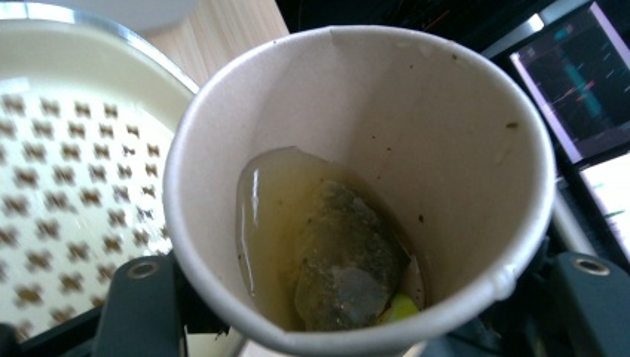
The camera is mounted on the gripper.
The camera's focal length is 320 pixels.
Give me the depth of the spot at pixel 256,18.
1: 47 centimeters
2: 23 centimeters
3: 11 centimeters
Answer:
1
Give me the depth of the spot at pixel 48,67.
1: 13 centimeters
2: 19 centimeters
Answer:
1
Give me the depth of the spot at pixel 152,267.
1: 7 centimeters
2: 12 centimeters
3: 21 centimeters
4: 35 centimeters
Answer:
1
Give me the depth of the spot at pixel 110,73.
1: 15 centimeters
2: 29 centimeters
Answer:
1
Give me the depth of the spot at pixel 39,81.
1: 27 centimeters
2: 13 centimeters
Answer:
2
